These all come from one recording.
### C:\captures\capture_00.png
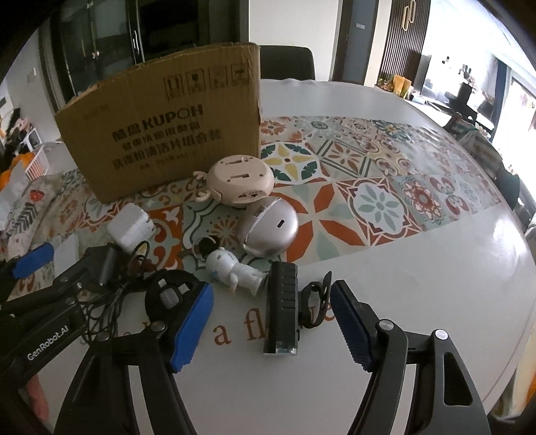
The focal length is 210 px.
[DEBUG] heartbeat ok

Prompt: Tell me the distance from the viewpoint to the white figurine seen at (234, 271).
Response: 155 millimetres.

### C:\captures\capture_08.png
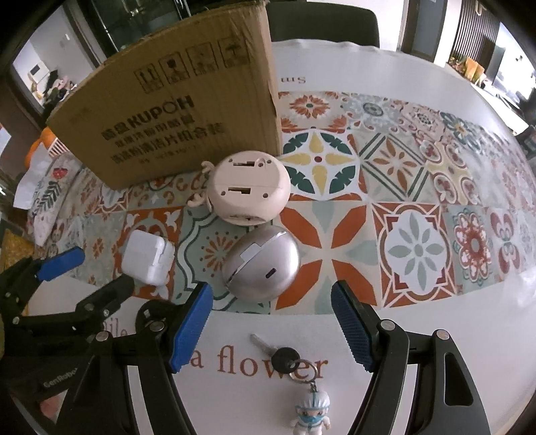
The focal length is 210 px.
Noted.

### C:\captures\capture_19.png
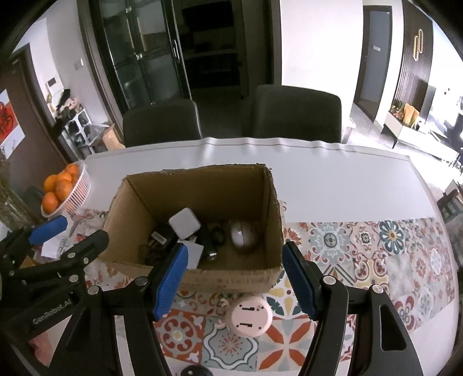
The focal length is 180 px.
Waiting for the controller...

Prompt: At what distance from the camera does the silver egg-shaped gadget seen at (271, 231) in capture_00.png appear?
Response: 170 millimetres.

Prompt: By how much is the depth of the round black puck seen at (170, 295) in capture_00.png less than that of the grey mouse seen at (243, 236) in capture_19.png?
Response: 167 millimetres.

